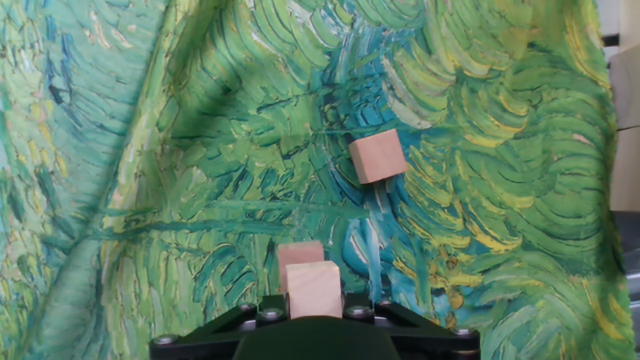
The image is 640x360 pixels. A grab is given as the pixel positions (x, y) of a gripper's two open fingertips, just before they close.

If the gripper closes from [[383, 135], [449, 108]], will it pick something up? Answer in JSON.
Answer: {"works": false, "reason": "finger_hits_object"}

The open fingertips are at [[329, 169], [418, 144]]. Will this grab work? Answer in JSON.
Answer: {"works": true}

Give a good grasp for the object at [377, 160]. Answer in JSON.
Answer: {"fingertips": [[340, 168], [408, 148]]}

